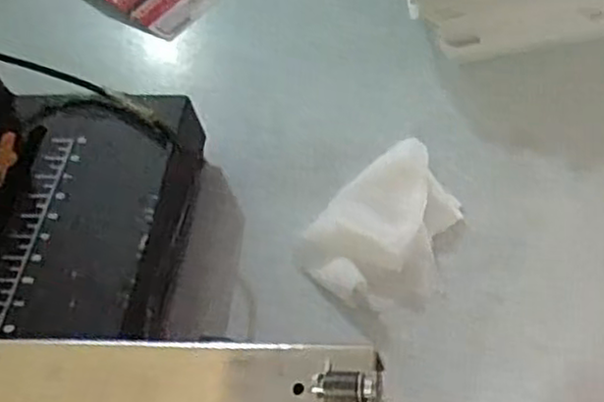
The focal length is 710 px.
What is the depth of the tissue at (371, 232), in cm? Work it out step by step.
Endpoints: (427, 149), (305, 272)
Actual span ≈ 8.1 cm
Span in pixels = sqrt((427 - 305)^2 + (272 - 149)^2) = 173 px
Depth = focal length * actual span / span in pixels = 710 * 8.1 / 173 = 33.2 cm
